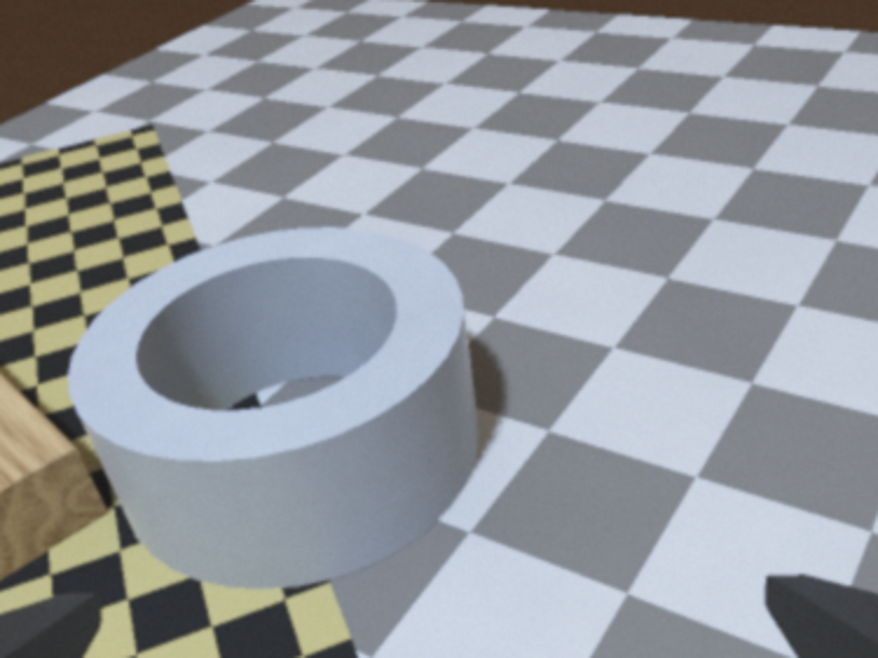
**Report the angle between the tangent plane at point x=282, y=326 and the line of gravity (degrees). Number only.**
0

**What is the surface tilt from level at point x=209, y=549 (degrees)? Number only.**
90

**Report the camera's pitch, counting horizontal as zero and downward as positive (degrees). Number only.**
34

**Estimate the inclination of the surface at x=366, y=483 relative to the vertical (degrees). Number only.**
0

